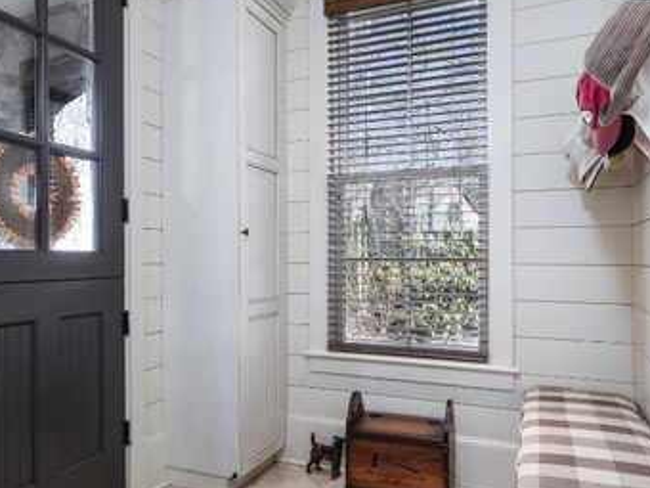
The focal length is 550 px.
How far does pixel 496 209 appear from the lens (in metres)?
2.57

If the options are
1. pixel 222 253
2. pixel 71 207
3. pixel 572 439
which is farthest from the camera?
pixel 222 253

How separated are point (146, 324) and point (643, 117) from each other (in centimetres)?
203

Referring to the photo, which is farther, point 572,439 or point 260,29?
point 260,29

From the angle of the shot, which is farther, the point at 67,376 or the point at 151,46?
the point at 151,46

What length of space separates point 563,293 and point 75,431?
6.94 feet

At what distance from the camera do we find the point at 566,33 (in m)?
2.47

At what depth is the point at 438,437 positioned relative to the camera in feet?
7.74

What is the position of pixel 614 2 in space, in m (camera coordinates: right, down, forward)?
(1.21, -1.01, 2.42)

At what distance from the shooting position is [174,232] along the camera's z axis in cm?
258

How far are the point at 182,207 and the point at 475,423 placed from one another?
1699 mm

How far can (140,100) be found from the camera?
245 cm

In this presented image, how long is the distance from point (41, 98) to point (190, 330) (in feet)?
3.83

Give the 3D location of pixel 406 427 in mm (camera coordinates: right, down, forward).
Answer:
(363, 836, 2488)

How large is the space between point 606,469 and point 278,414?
166 cm

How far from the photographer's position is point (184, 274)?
2.55m

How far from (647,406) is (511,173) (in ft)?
3.57

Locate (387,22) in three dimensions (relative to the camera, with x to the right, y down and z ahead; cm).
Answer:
(30, -110, 277)

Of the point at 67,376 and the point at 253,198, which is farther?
the point at 253,198

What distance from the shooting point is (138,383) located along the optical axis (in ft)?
7.78

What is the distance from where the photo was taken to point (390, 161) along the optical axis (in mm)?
2755

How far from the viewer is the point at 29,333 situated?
189 cm

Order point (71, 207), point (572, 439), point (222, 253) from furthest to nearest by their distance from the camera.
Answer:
point (222, 253)
point (71, 207)
point (572, 439)
